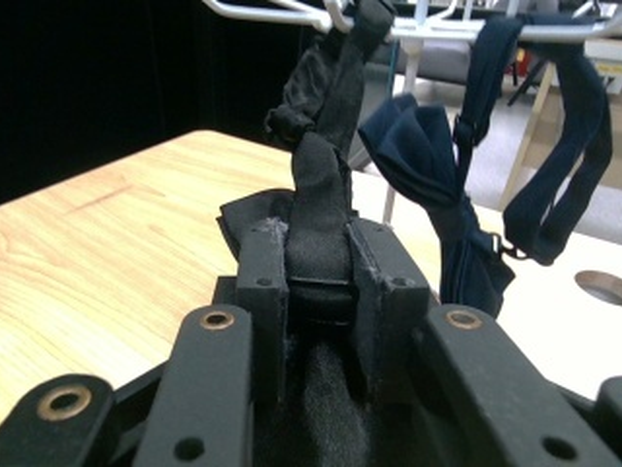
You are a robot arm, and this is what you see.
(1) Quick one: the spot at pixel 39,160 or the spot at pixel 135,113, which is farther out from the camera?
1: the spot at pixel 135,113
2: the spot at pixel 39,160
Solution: 1
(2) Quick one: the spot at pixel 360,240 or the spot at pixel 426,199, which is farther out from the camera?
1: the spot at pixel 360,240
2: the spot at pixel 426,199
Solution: 2
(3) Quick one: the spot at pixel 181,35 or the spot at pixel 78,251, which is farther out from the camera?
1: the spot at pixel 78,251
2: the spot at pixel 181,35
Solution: 2
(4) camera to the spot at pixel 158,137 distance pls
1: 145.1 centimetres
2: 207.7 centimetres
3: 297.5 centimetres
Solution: 1
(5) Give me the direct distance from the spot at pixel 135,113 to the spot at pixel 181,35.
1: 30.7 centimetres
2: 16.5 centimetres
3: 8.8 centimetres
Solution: 1
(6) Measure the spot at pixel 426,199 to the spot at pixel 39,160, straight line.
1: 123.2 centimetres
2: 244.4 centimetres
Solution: 1
